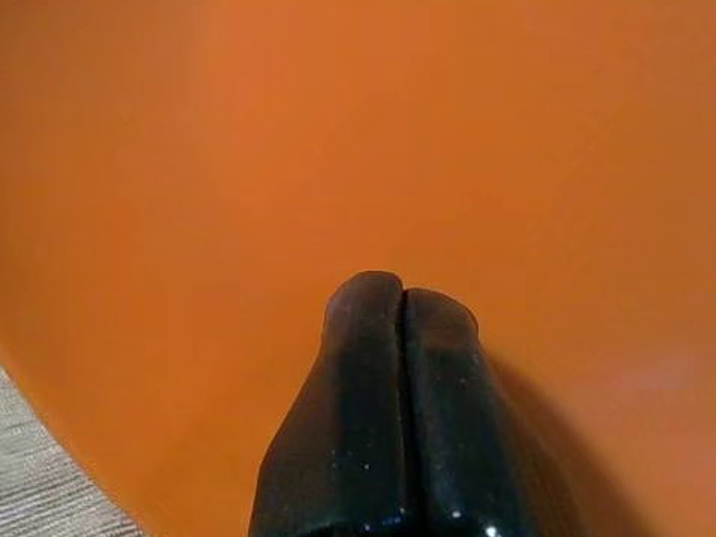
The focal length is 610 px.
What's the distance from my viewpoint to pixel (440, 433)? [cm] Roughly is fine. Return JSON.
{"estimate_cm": 6}

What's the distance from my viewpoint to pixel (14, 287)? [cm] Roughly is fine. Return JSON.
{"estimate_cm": 11}

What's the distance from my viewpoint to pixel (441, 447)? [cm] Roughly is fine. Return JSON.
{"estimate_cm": 6}

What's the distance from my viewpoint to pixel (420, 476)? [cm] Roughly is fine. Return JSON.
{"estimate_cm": 6}

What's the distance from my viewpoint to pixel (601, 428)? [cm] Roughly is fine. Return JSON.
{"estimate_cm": 10}

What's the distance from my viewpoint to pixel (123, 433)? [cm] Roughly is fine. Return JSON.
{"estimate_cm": 10}

